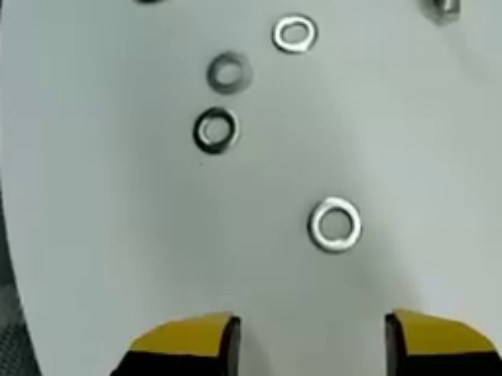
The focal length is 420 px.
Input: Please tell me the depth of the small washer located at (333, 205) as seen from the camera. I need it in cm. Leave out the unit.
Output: 14.3
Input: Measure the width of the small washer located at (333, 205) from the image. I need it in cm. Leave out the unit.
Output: 1.8
